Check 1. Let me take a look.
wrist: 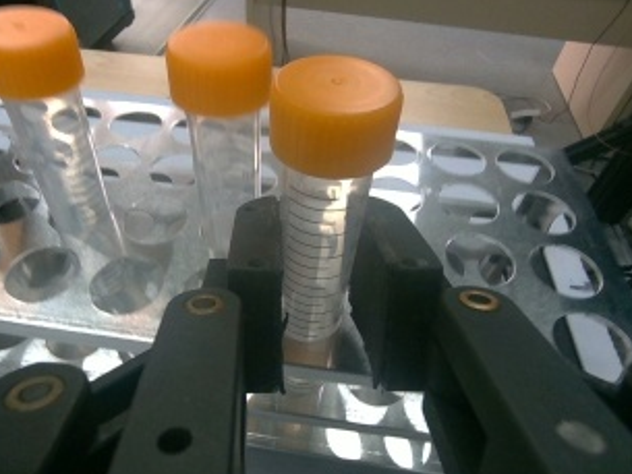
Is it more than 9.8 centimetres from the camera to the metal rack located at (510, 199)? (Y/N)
Y.
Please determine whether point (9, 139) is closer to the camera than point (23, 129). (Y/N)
N.
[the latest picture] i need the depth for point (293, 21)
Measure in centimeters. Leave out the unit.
186.6
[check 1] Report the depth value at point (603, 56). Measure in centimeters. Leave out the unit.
152.5
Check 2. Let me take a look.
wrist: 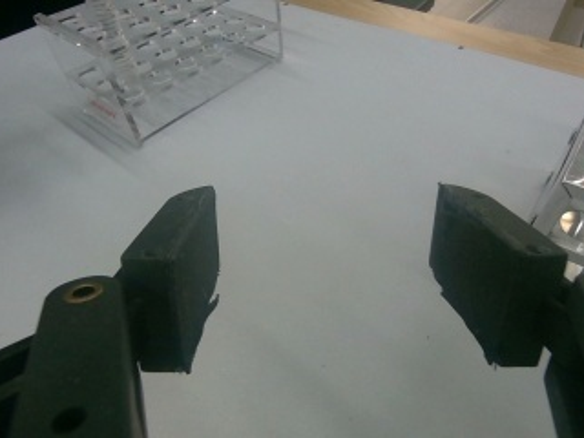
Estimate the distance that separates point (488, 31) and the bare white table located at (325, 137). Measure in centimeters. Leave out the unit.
26.5
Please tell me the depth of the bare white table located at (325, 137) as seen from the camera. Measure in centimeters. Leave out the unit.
27.8
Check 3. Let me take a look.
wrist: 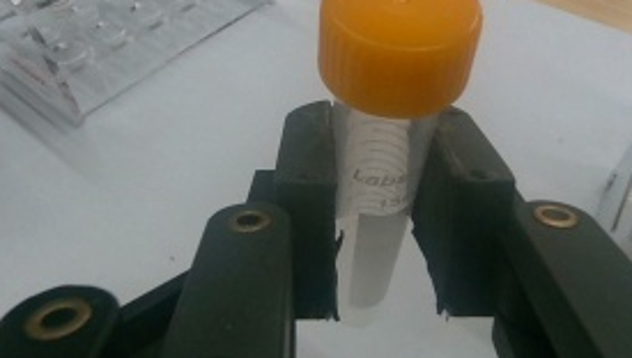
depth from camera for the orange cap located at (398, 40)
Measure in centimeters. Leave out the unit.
5.1
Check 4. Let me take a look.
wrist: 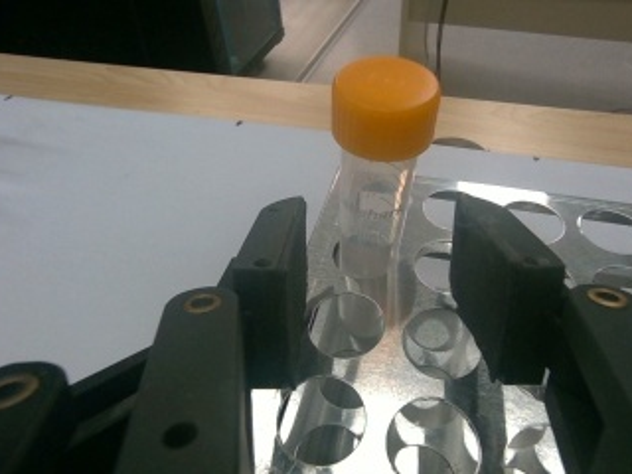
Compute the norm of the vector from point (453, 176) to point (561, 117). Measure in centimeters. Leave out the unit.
14.2
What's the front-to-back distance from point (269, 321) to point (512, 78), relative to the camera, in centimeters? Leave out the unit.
161.8
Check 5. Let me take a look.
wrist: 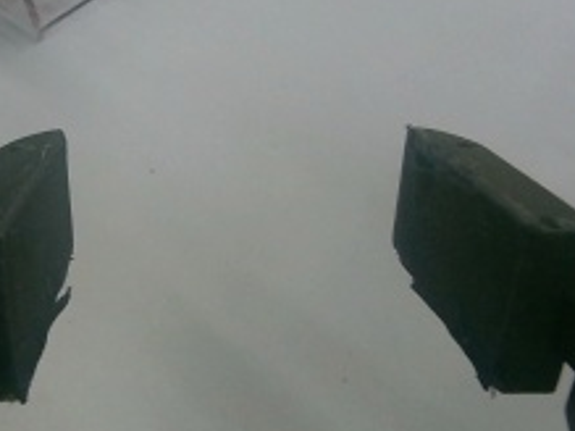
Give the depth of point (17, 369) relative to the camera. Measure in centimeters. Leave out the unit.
7.1
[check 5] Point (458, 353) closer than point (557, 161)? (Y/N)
Y.
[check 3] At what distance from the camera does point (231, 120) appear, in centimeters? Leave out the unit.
26.6
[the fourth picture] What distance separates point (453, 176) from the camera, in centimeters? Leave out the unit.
25.2
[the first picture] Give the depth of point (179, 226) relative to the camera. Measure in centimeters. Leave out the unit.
12.8
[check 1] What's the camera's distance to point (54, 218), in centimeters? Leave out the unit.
12.0
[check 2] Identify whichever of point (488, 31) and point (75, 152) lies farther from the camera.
point (488, 31)
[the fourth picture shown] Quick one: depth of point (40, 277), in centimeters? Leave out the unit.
22.5
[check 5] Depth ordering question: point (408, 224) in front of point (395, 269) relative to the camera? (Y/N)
Y.
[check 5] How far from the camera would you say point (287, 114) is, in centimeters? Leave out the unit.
22.4
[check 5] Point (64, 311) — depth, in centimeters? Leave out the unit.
17.2
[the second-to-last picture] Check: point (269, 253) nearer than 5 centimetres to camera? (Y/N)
N.
